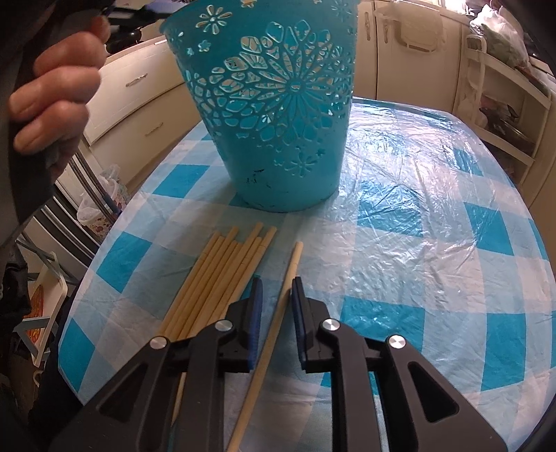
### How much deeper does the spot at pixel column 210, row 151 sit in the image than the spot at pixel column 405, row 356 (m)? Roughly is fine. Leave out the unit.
0.20

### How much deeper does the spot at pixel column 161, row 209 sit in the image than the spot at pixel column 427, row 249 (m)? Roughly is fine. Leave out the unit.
0.07

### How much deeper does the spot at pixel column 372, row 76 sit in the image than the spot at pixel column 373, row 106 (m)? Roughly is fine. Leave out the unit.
0.39

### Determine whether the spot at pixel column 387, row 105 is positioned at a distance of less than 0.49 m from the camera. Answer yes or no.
yes

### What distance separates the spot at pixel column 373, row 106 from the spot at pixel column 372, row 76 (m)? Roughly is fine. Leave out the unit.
0.66

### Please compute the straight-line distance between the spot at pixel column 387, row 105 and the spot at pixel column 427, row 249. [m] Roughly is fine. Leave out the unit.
0.28

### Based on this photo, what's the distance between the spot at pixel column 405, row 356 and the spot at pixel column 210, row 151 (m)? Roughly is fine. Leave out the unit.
0.28

